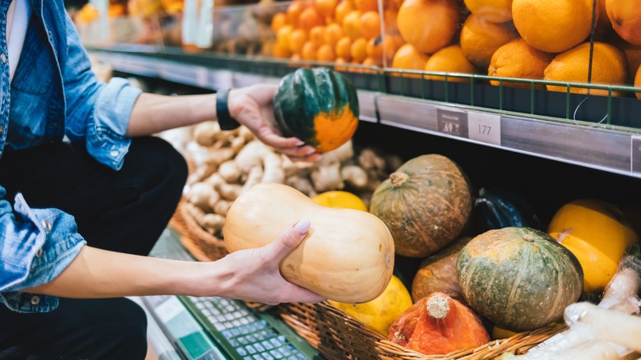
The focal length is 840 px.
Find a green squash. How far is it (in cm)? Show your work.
Pixel: (518, 278)
Edges: (456, 265), (581, 289)
Size in the image = √((581 - 456)² + (289 - 265)²) = 127 px
Physical size ≈ 15.0 cm
Distance from the camera = focal length × physical size / size in the image = 840 × 15.0 / 127 = 99.2 cm
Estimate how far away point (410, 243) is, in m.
1.150
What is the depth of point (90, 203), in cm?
126.7
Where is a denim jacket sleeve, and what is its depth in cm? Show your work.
Pixel: (95, 104)
Edges: (66, 14), (118, 168)
Size in the image = √((118 - 66)² + (168 - 14)²) = 163 px
Physical size ≈ 25.2 cm
Distance from the camera = focal length × physical size / size in the image = 840 × 25.2 / 163 = 129.9 cm
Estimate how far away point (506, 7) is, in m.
1.013
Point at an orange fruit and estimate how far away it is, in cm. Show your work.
Pixel: (580, 64)
Edges: (544, 71), (626, 64)
Size in the image = √((626 - 544)² + (71 - 64)²) = 82 px
Physical size ≈ 9.3 cm
Distance from the camera = focal length × physical size / size in the image = 840 × 9.3 / 82 = 95.3 cm
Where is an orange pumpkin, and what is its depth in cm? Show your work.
Pixel: (438, 326)
Edges: (389, 326), (484, 328)
Size in the image = √((484 - 389)² + (328 - 326)²) = 95 px
Physical size ≈ 11.4 cm
Distance from the camera = focal length × physical size / size in the image = 840 × 11.4 / 95 = 100.8 cm
